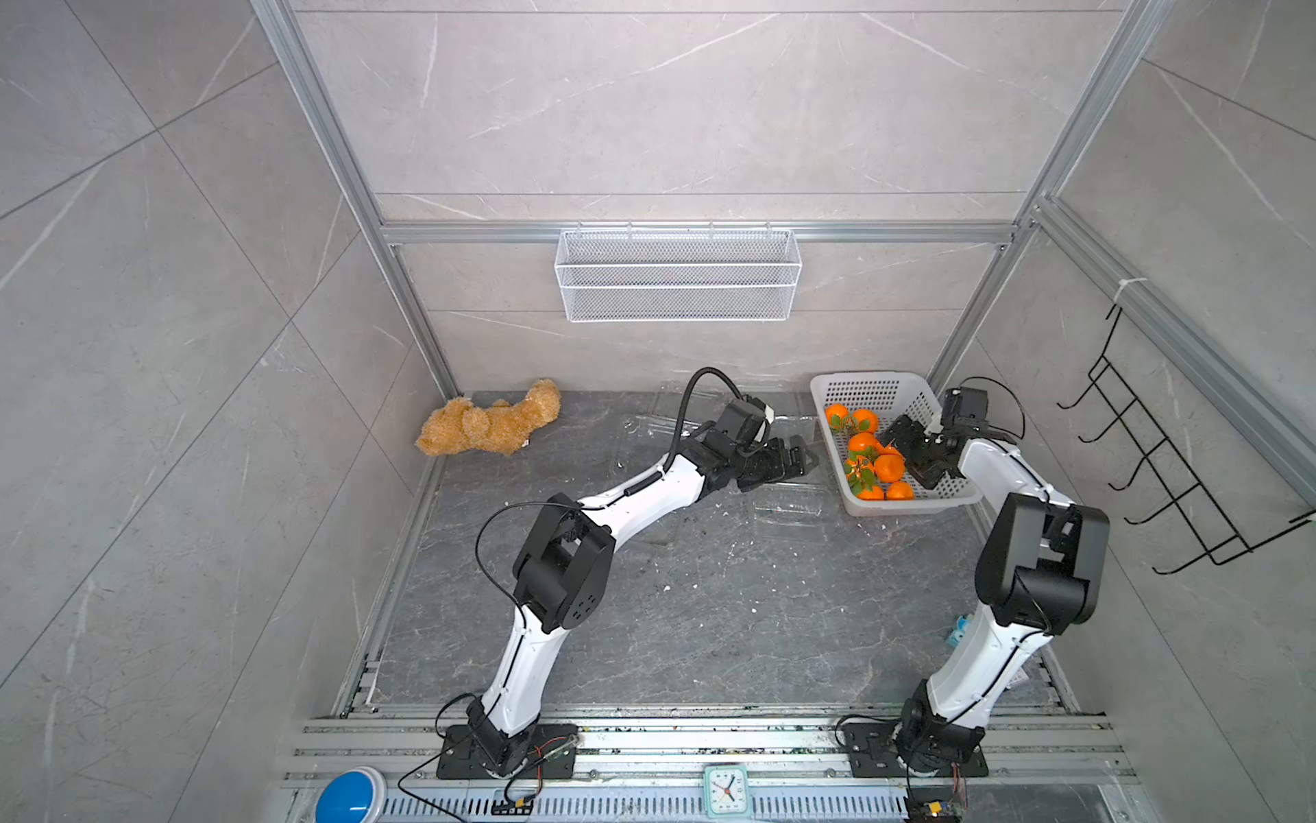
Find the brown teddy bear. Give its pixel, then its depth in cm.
(462, 424), 98.8 cm
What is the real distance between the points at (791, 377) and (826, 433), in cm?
25.2
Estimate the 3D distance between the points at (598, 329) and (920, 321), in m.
0.72
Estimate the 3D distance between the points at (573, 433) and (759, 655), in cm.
61.9
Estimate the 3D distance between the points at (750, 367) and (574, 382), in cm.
43.9
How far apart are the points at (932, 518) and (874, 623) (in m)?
0.28
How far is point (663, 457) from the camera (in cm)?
66.9
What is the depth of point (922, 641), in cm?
86.2
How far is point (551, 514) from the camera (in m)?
0.55
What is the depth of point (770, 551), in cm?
96.6
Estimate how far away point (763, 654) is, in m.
0.84
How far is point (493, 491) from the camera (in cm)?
105.9
